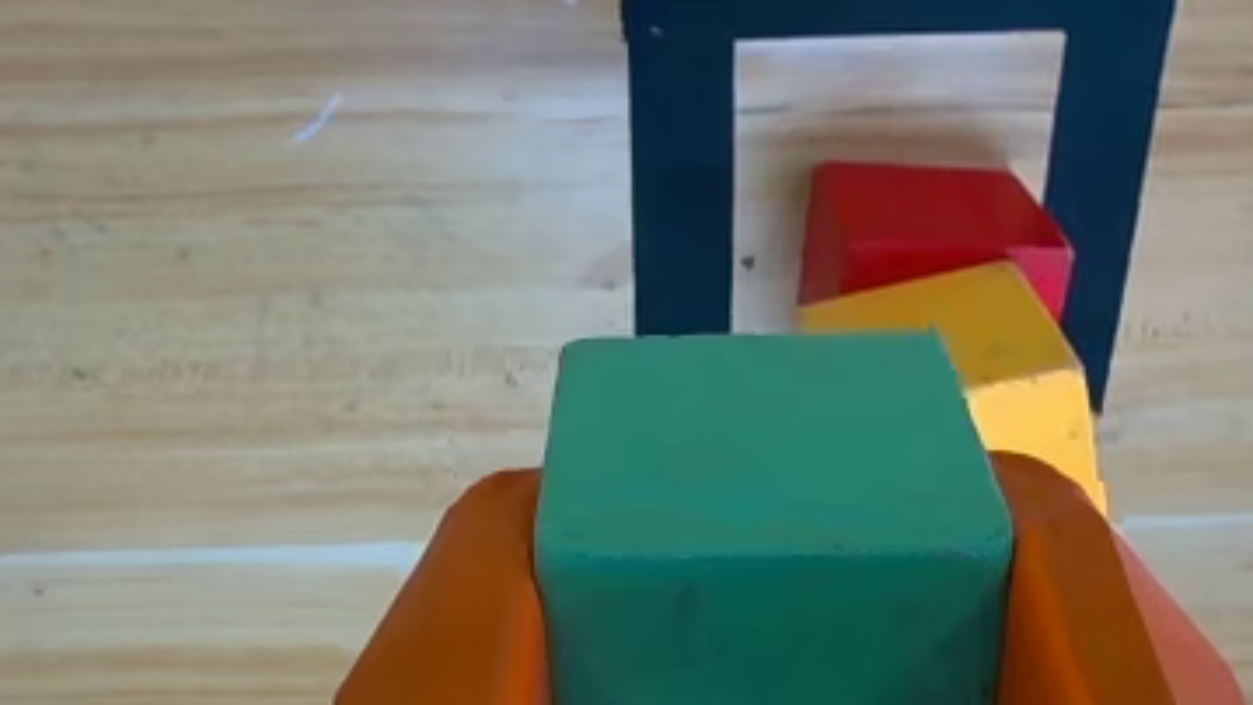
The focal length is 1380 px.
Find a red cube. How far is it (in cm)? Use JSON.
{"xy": [891, 225], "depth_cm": 24.0}
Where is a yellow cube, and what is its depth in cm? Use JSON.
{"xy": [1020, 375], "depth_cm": 20.1}
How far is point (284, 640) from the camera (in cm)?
31.8
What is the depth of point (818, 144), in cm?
26.5
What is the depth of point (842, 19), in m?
0.254
